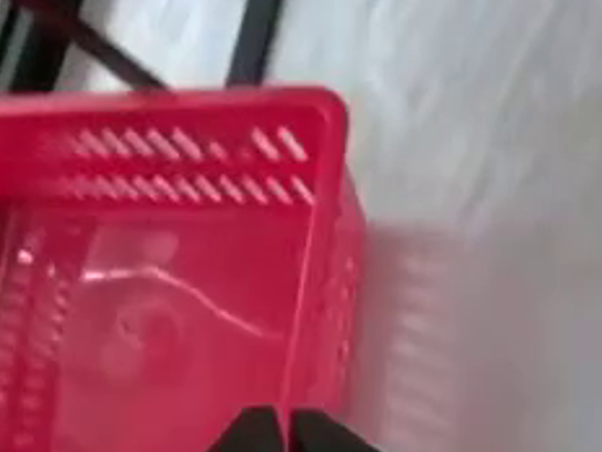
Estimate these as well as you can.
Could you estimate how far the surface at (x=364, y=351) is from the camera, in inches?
It's roughly 8.7 inches from the lens.

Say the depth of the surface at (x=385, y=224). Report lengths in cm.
I'd estimate 22.9 centimetres.

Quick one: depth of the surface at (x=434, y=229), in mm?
Depth: 223 millimetres.

